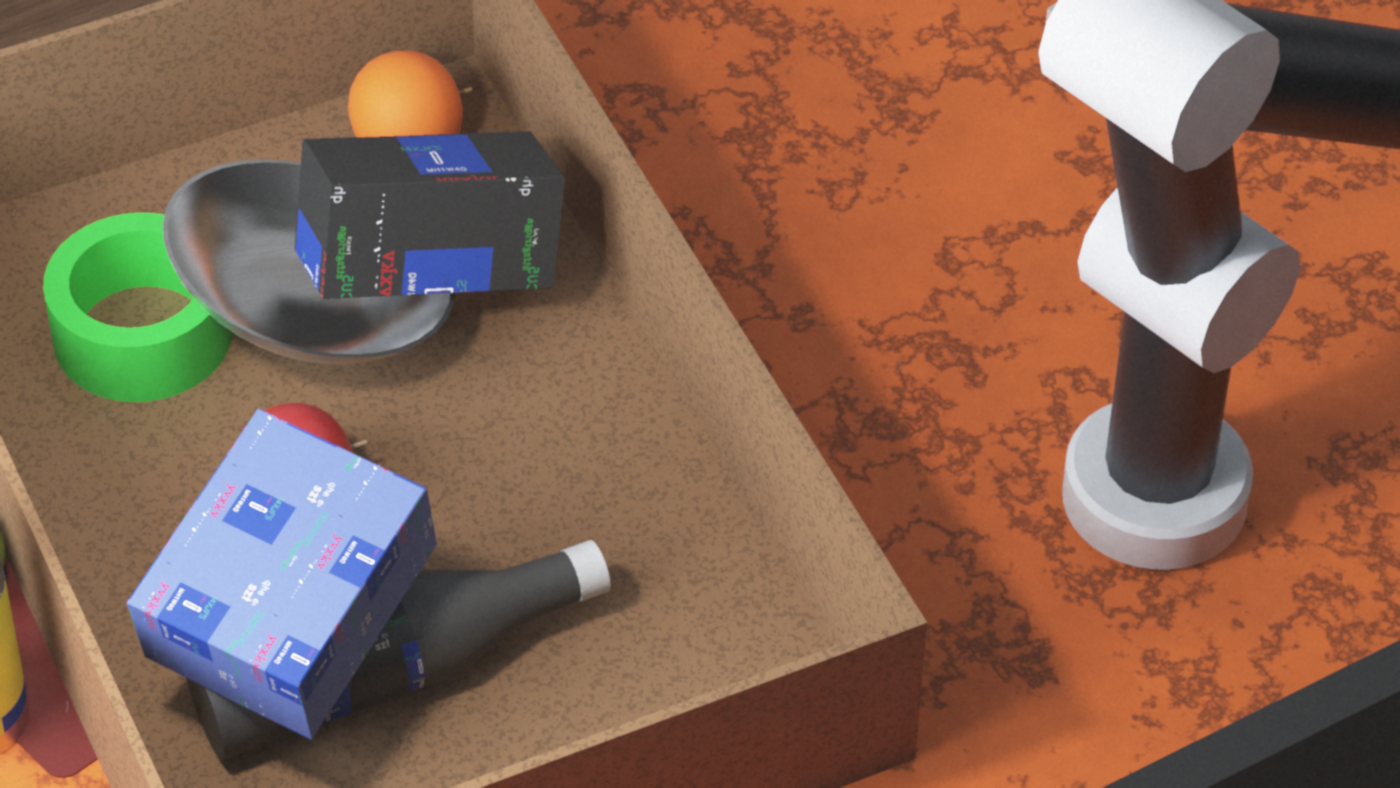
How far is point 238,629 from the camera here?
6.898 feet

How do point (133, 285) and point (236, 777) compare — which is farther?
point (133, 285)

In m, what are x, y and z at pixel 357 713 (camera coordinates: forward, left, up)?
(2.222, 0.186, -0.173)

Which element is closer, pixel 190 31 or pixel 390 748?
pixel 390 748

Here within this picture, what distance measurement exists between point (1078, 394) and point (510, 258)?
0.339m

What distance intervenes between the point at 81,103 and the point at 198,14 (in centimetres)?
8.8

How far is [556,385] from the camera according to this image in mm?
2378

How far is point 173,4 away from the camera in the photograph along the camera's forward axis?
2414 mm

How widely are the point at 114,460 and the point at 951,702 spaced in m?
0.499

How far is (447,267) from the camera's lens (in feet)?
7.657

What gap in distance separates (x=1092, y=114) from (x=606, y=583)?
49.7cm

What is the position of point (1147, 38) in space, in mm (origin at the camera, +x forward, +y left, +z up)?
(1975, -215, 171)

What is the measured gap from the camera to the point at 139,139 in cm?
248.1

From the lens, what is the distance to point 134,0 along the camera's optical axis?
136.41 inches

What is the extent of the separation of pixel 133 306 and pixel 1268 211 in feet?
2.240

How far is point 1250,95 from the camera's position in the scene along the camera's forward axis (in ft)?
6.594

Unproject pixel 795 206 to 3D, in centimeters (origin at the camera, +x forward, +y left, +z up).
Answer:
(247.7, -5.8, 11.3)

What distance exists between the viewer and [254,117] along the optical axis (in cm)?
251.0

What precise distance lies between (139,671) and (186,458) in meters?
0.153

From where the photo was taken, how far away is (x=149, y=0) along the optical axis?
346.5 centimetres

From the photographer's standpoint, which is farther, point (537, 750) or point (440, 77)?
point (440, 77)
